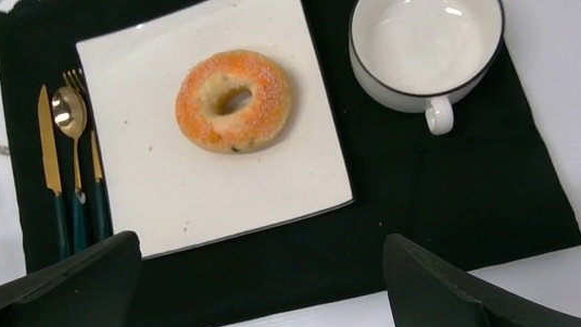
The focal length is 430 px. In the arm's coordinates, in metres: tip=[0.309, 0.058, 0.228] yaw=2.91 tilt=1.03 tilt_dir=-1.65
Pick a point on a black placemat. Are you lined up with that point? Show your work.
Black placemat: pixel (483, 203)
Going straight down, the gripper lands at: (331, 245)
Gap right in the picture ≈ 0.116 m
Gap up in the picture ≈ 0.031 m
Picture right, in the arm's axes = (cos(yaw), sin(yaw)) = (cos(2.91), sin(2.91)) = (-0.973, 0.230)
Picture up, in the arm's axes = (-sin(yaw), cos(yaw)) = (-0.230, -0.973)
Move = gap right · picture right + gap up · picture up = 0.116 · (-0.973, 0.230) + 0.031 · (-0.230, -0.973) = (-0.120, -0.003) m
Goal = tip + move = (0.309, 0.058) + (-0.120, -0.003) = (0.189, 0.055) m
Distance to move = √((-0.120)² + (-0.003)²) = 0.120 m
Lined up (within 0.02 m)? 0.120 ≥ 0.02, so no
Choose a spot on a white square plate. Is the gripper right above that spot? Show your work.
White square plate: pixel (191, 203)
Going straight down, the gripper lands at: (331, 245)
Gap right in the picture ≈ -0.118 m
Gap up in the picture ≈ 0.035 m
Picture right, in the arm's axes = (cos(yaw), sin(yaw)) = (cos(2.91), sin(2.91)) = (-0.973, 0.230)
Picture up, in the arm's axes = (-sin(yaw), cos(yaw)) = (-0.230, -0.973)
Move = gap right · picture right + gap up · picture up = -0.118 · (-0.973, 0.230) + 0.035 · (-0.230, -0.973) = (0.107, -0.061) m
Goal = tip + move = (0.309, 0.058) + (0.107, -0.061) = (0.416, -0.003) m
Distance to move = √(0.107² + (-0.061)²) = 0.123 m
Lined up (within 0.02 m)? 0.123 ≥ 0.02, so no
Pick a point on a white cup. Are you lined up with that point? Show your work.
White cup: pixel (426, 28)
Going straight down, the gripper lands at: (331, 245)
Gap right in the picture ≈ 0.079 m
Gap up in the picture ≈ 0.170 m
Picture right, in the arm's axes = (cos(yaw), sin(yaw)) = (cos(2.91), sin(2.91)) = (-0.973, 0.230)
Picture up, in the arm's axes = (-sin(yaw), cos(yaw)) = (-0.230, -0.973)
Move = gap right · picture right + gap up · picture up = 0.079 · (-0.973, 0.230) + 0.170 · (-0.230, -0.973) = (-0.116, -0.147) m
Goal = tip + move = (0.309, 0.058) + (-0.116, -0.147) = (0.193, -0.089) m
Distance to move = √((-0.116)² + (-0.147)²) = 0.187 m
Lined up (within 0.02 m)? 0.187 ≥ 0.02, so no
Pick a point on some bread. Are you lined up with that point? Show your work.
Bread: pixel (235, 100)
Going straight down, the gripper lands at: (331, 245)
Gap right in the picture ≈ -0.075 m
Gap up in the picture ≈ 0.119 m
Picture right, in the arm's axes = (cos(yaw), sin(yaw)) = (cos(2.91), sin(2.91)) = (-0.973, 0.230)
Picture up, in the arm's axes = (-sin(yaw), cos(yaw)) = (-0.230, -0.973)
Move = gap right · picture right + gap up · picture up = -0.075 · (-0.973, 0.230) + 0.119 · (-0.230, -0.973) = (0.046, -0.133) m
Goal = tip + move = (0.309, 0.058) + (0.046, -0.133) = (0.355, -0.075) m
Distance to move = √(0.046² + (-0.133)²) = 0.141 m
Lined up (within 0.02 m)? 0.141 ≥ 0.02, so no
